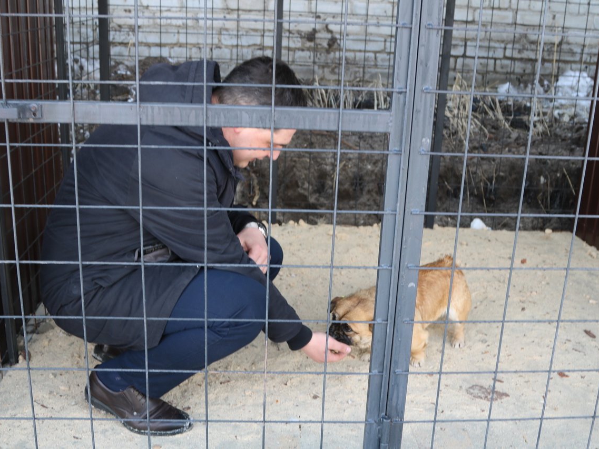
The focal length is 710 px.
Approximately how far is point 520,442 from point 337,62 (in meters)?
5.50

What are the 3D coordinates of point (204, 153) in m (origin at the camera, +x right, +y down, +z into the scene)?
(-0.34, -0.26, 2.54)

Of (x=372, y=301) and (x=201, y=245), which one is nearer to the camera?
(x=201, y=245)

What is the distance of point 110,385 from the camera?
315 centimetres

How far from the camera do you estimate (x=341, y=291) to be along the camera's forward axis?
468 centimetres

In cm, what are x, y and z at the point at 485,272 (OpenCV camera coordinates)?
(135, 35, 509)

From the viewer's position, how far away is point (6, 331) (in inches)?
140

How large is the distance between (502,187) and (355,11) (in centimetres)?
288

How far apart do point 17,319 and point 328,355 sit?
175cm

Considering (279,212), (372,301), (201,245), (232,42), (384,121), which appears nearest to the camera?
(384,121)

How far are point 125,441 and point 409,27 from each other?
210 centimetres

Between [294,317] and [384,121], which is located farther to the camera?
[294,317]

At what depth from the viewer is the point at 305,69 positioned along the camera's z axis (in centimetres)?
788

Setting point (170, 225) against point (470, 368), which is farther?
point (470, 368)

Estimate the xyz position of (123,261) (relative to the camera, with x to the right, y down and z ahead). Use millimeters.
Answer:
(-747, 158, 2996)

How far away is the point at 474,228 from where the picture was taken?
19.6 ft

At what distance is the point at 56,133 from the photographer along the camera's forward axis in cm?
437

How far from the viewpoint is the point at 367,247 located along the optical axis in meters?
5.46

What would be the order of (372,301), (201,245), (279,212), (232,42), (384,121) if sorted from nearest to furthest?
(384,121)
(201,245)
(372,301)
(279,212)
(232,42)

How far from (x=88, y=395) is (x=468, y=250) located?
10.8 ft

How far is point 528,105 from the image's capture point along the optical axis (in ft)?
25.1

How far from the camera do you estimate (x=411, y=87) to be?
7.64ft

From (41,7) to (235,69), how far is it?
1.87 meters
